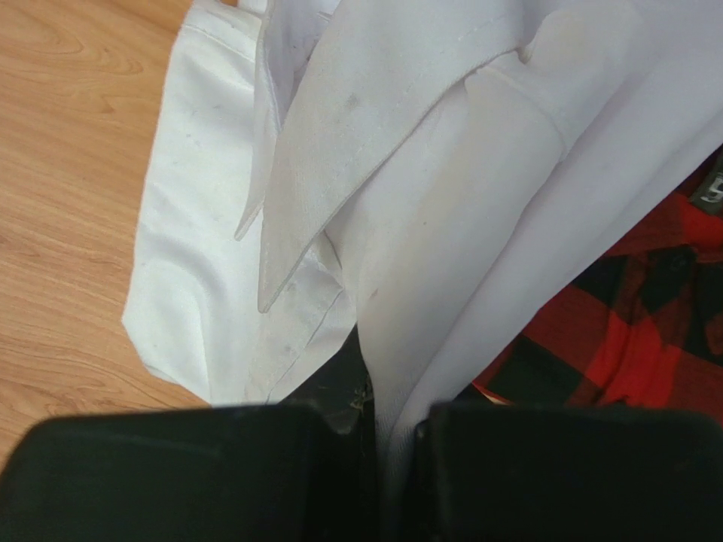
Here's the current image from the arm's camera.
Now find how far the red-and-black checked shirt near (713, 305) is from the spot at (126, 146). No need to be exact. Spell it out.
three hundred twenty-eight millimetres
In this image, which is closer: the spot at (444, 255) or the red-and-black checked shirt near (713, 305)?
the spot at (444, 255)
If you stretched a string from the spot at (104, 59) straight to the spot at (192, 47), how long would it be? No need to be exact. Spell it out.
forty-nine millimetres
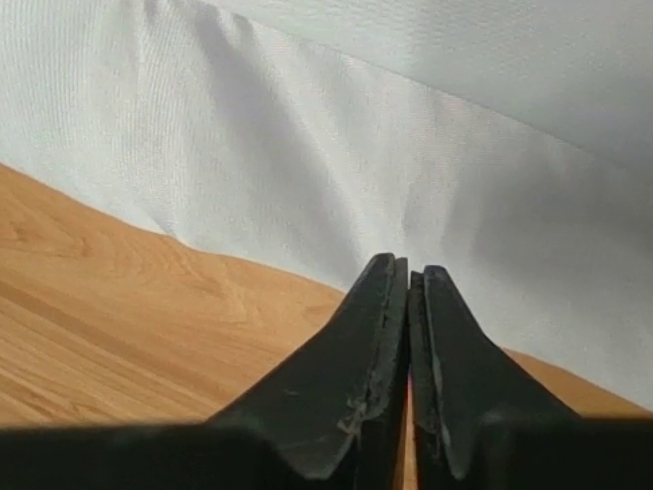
Now find how far the spot at (486, 238) is from the white shirt near (473, 2). No need to be exact. Spell it out.
forty-seven millimetres
In this image, which is closer: the white shirt near (473, 2) or the spot at (124, 349)?
the white shirt near (473, 2)
If you stretched a string from the spot at (124, 349) straight to the spot at (65, 229), how long would it be? No need to be exact. Spell it out.
forty-seven millimetres
